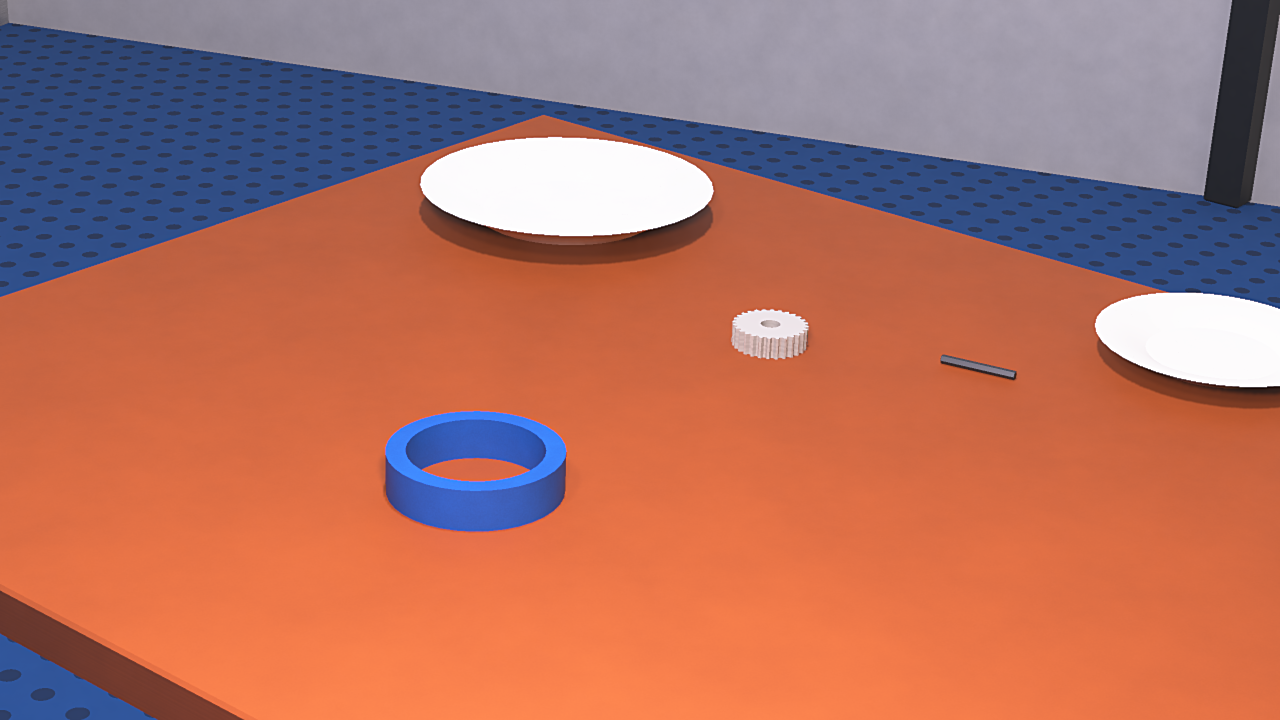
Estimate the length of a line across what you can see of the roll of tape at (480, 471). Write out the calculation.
Real size ~ 9.5 cm
Opposite edges: (386, 471), (565, 471)
Size in pixels = 565 - 386 = 179 px
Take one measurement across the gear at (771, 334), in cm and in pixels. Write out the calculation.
Real size ~ 4.7 cm
Opposite edges: (732, 334), (807, 334)
Size in pixels = 807 - 732 = 75 px
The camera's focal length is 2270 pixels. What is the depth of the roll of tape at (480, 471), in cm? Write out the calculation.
Distance = focal length * real size / size in pixels = 2270 * 9.5 / 179 = 120.5 cm
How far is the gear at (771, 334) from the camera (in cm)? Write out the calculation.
Distance = focal length * real size / size in pixels = 2270 * 4.7 / 75 = 142.3 cm
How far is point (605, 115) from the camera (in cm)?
402.1
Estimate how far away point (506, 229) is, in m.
1.537
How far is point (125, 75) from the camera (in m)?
4.135
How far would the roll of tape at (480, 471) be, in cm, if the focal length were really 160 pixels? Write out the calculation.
Distance = focal length * real size / size in pixels = 160 * 9.5 / 179 = 8.5 cm
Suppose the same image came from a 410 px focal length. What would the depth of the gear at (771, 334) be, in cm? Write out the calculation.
Distance = focal length * real size / size in pixels = 410 * 4.7 / 75 = 25.7 cm
